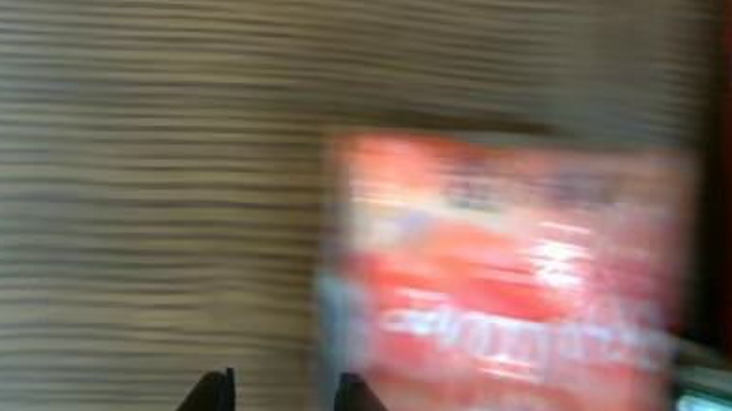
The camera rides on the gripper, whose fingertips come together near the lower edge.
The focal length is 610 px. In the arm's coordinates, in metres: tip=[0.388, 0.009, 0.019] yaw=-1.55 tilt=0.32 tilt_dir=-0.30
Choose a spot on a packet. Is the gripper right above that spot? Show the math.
Packet: pixel (500, 276)
Spot straight below the gripper: (267, 331)
Offset right in the image ~ 0.039 m
Offset up in the image ~ 0.017 m
Image right, in the arm's axes = (cos(yaw), sin(yaw)) = (cos(-1.55), sin(-1.55)) = (0.021, -1.000)
Image up, in the arm's axes = (-sin(yaw), cos(yaw)) = (1.000, 0.021)
Move = offset right * image right + offset up * image up = 0.039 * (0.021, -1.000) + 0.017 * (1.000, 0.021) = (0.018, -0.039) m
Goal = tip + move = (0.388, 0.009) + (0.018, -0.039) = (0.406, -0.030) m
Length of the move = sqrt(0.018**2 + (-0.039)**2) = 0.043 m
Lined up (within 0.02 m)? 0.043 >= 0.02, so no
